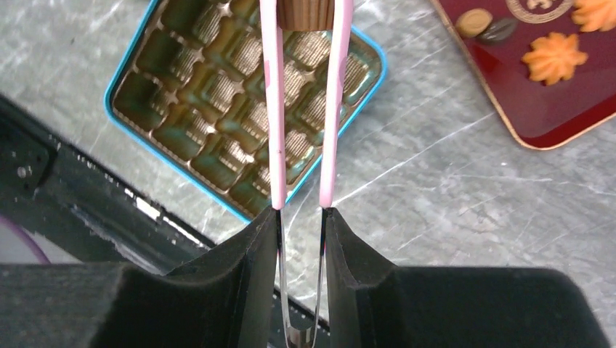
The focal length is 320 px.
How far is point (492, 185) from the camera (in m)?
0.303
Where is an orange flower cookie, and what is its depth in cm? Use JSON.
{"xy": [555, 57], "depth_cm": 25.8}
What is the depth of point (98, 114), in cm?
33.7
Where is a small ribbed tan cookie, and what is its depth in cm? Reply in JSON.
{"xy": [473, 22], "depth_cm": 25.8}
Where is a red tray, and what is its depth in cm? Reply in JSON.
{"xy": [548, 112], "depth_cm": 28.1}
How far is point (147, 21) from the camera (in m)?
0.253
